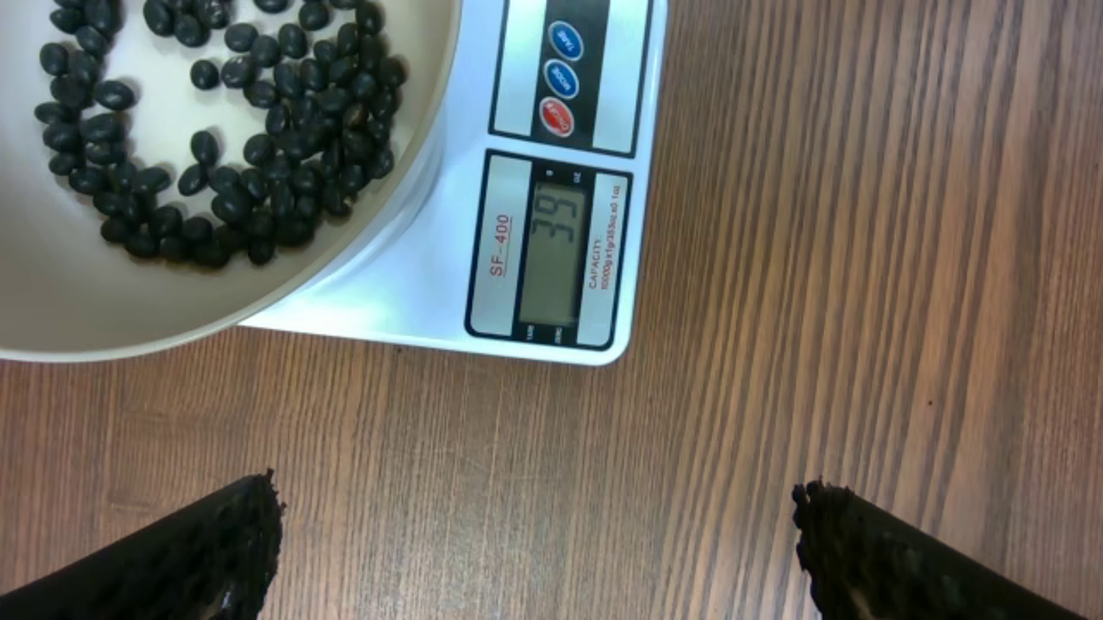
Query: Compared with panning left, does panning the camera right carry more or less chance of the bowl @ column 97, row 303 blocking the middle of the view?
Result: Less.
Query: After a vertical flip (top swapped with bottom), which half of the image would the part of the bowl @ column 97, row 303 be in, left or right?
Result: Left.
